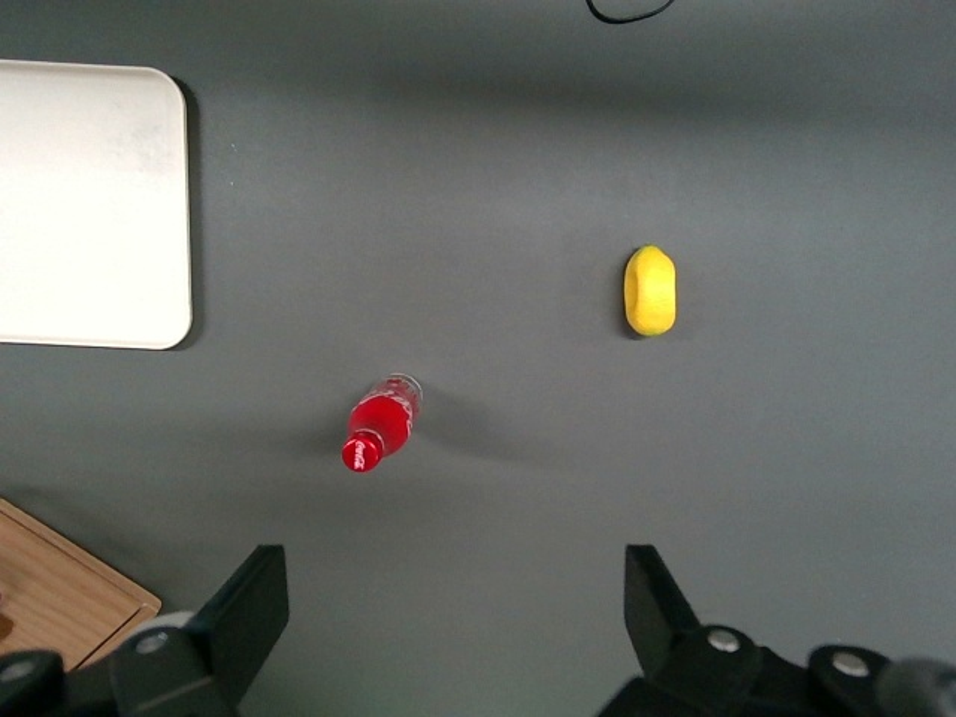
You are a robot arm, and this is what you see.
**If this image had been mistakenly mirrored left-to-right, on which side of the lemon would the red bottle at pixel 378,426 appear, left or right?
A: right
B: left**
A: right

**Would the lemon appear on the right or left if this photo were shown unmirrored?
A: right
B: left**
A: right

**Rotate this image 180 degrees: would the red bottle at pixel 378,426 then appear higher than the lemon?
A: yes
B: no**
A: yes

